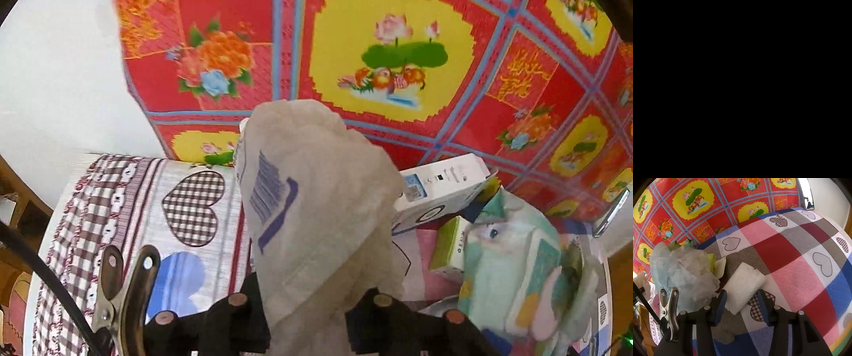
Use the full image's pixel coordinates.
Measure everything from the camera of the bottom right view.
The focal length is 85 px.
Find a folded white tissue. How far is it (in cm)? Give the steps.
Location: (744, 287)
Edges: (729, 278), (751, 297)
Size in the image = √((751 - 729)² + (297 - 278)²) = 29 px
True size ≈ 4.6 cm
Distance = focal length × true size / size in the image = 85 × 4.6 / 29 = 13.5 cm
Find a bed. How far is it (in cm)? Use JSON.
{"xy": [804, 243], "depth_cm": 14.0}
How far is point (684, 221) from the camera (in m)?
0.18
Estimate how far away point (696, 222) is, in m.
0.20
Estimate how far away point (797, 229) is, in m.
0.16
